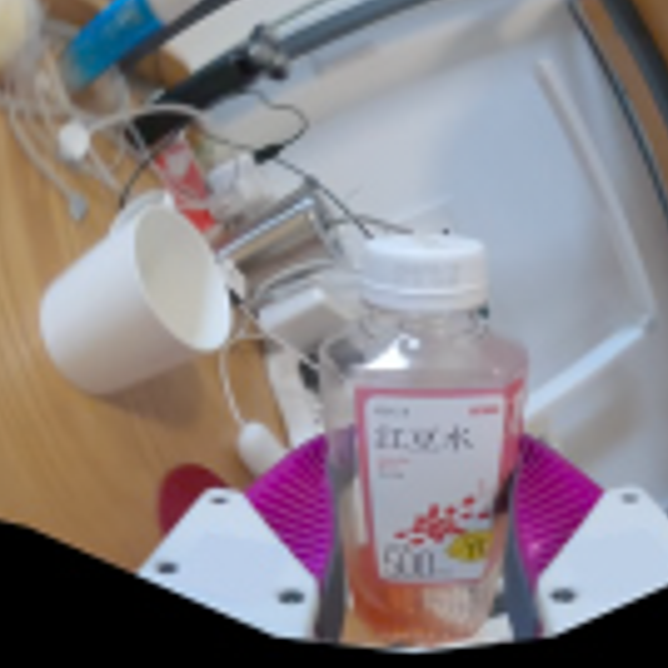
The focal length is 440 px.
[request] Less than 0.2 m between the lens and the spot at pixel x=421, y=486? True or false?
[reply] true
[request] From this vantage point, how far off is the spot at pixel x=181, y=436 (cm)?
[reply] approx. 27.9 cm
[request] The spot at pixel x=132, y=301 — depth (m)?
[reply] approx. 0.168 m
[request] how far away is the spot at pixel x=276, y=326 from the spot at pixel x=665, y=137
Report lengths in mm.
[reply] approx. 459 mm
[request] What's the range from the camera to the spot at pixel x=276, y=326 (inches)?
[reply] approx. 15.6 in
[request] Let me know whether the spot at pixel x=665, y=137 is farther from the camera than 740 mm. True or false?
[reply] false
